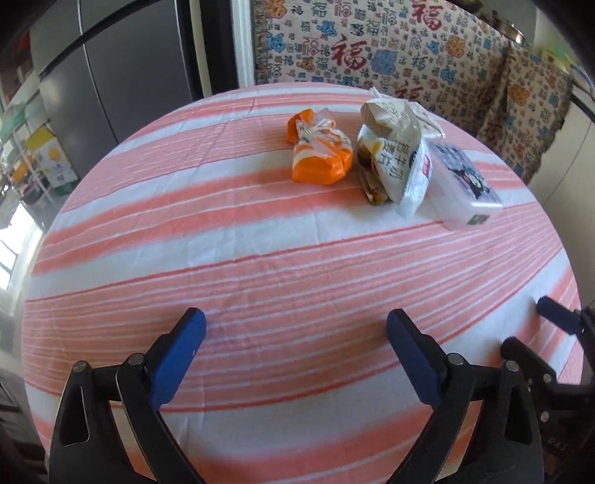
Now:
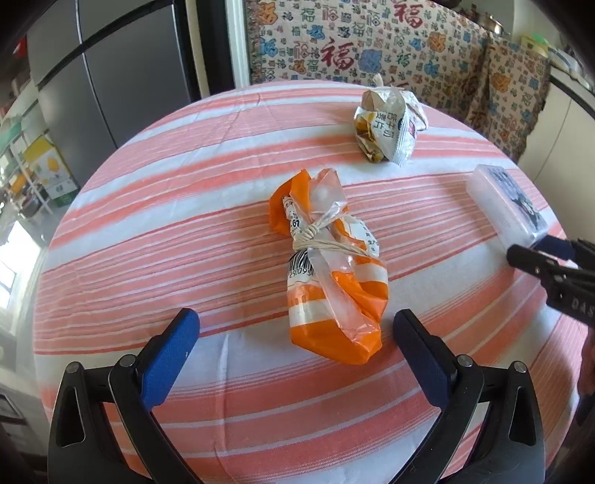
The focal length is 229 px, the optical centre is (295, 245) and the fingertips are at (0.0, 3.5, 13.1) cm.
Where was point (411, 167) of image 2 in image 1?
[419, 211]
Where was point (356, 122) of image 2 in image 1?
[359, 147]
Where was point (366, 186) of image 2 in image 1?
[360, 242]
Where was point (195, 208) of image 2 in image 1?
[160, 259]
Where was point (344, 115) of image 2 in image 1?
[347, 130]
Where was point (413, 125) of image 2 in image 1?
[428, 160]
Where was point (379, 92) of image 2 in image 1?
[388, 108]
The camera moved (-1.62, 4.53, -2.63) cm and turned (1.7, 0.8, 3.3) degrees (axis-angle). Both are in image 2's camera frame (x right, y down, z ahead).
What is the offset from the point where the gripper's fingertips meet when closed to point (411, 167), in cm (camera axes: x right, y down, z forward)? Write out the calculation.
In image 1: (419, 211)
Lens distortion: too large to triangulate
Estimated depth: about 18.5 cm
Right of the camera: about 10.8 cm
Down from the camera: about -7.3 cm
Offset = (right, down, depth) - fingertips = (10.8, -7.3, 18.5) - (0.0, 3.5, 13.1) = (10.8, -10.8, 5.4) cm
Between the fingers? no
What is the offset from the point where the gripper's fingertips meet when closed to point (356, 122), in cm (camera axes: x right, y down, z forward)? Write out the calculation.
In image 1: (359, 147)
Lens distortion: too large to triangulate
Estimated depth: about 19.8 cm
Right of the camera: about 6.1 cm
Down from the camera: about -12.1 cm
Offset = (right, down, depth) - fingertips = (6.1, -12.1, 19.8) - (0.0, 3.5, 13.1) = (6.1, -15.6, 6.7) cm
Between the fingers? no
